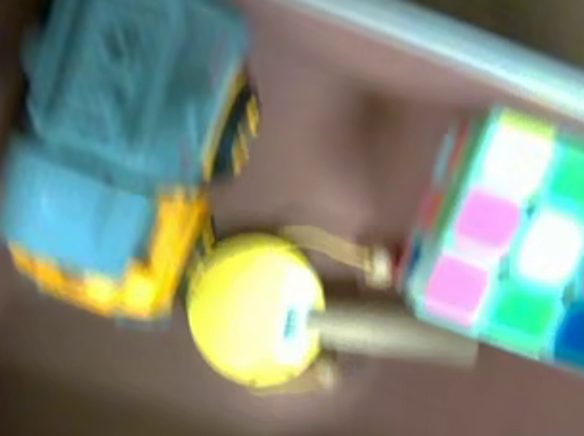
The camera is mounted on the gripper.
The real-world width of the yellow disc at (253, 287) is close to 2 inches.
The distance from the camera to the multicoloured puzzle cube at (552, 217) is 6 inches.
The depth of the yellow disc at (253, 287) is 9 inches.
